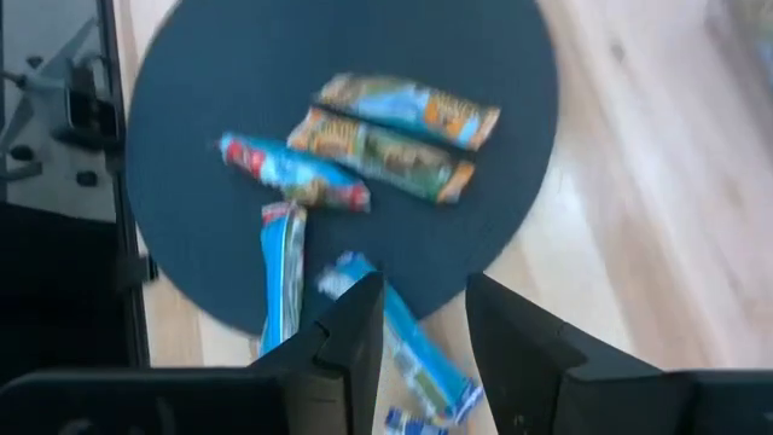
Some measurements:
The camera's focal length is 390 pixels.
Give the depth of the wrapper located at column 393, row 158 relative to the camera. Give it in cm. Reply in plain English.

The depth is 27.9 centimeters.

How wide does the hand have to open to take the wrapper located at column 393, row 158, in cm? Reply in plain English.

The wrapper located at column 393, row 158: about 3.6 centimeters.

